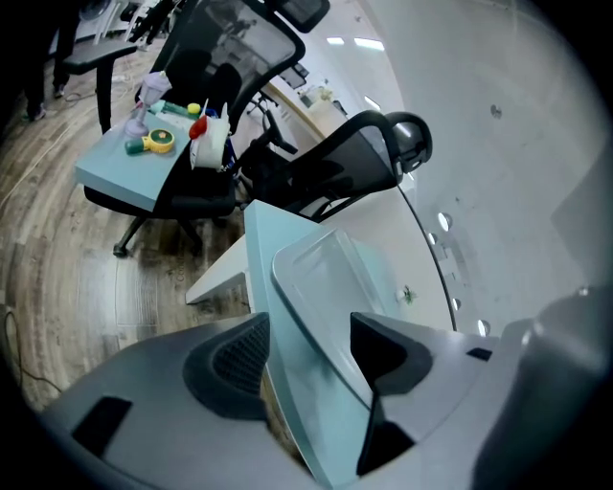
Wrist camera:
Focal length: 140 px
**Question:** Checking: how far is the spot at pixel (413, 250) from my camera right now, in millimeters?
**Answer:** 668 millimeters

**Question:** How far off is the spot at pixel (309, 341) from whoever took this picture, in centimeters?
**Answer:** 12.8 centimeters

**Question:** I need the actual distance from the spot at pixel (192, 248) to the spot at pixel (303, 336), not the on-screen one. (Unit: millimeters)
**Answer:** 832 millimeters

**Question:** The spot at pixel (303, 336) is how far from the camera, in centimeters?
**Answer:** 12.5 centimeters

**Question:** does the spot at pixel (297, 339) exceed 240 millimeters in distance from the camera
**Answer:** No

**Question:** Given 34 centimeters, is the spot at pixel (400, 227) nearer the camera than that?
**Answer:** No

